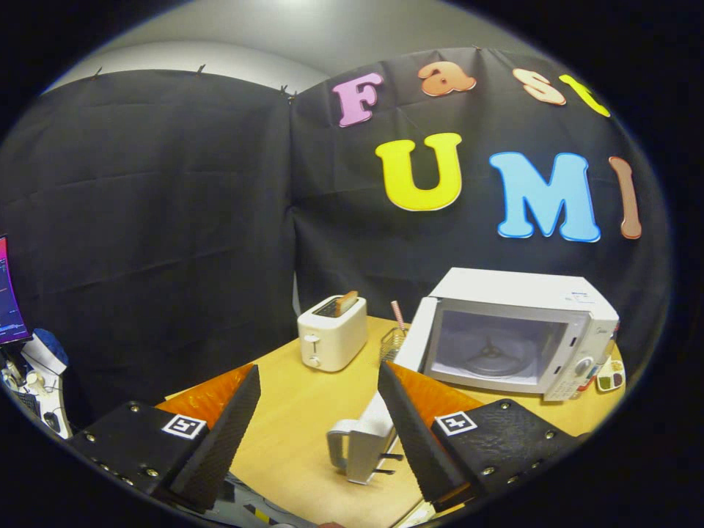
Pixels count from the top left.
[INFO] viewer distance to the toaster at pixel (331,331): 50.4 cm
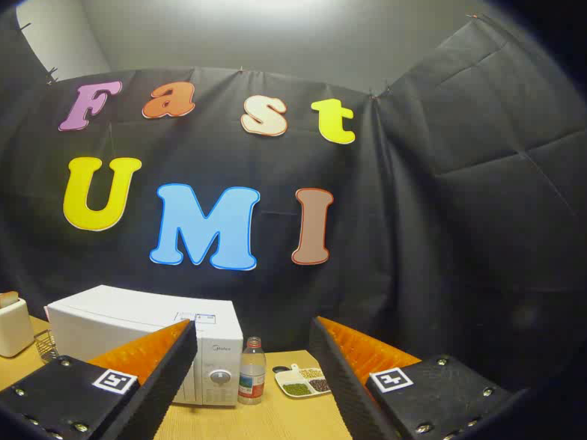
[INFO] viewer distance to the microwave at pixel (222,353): 35.8 cm
